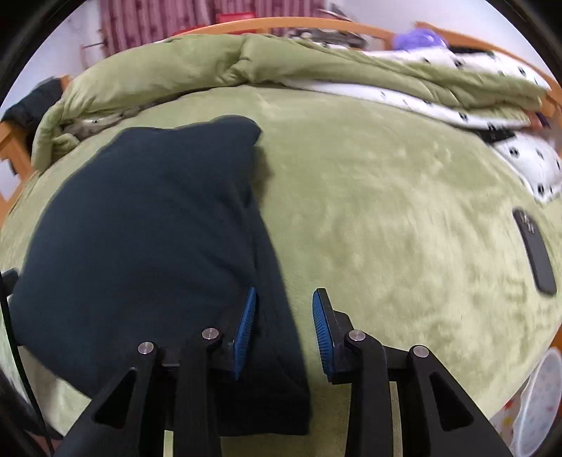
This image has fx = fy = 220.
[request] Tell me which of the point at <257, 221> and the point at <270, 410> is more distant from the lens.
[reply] The point at <257, 221>.
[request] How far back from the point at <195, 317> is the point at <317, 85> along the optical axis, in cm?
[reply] 32.7 cm.
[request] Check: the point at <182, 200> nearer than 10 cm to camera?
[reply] No.
